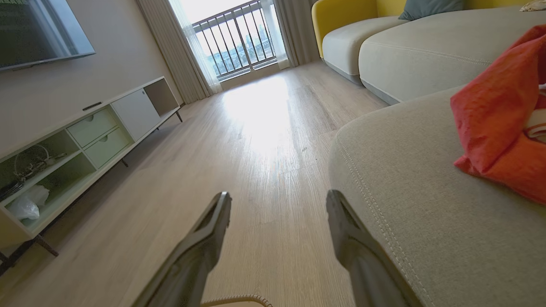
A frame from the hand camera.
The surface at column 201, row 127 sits 215 cm from the camera.
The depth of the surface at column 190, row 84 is 333 cm.
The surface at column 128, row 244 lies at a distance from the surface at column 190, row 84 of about 274 cm.
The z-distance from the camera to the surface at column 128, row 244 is 99 cm.
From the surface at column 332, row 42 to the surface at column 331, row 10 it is 60 cm.
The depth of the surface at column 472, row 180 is 23 cm.
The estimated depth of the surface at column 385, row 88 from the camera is 114 cm.
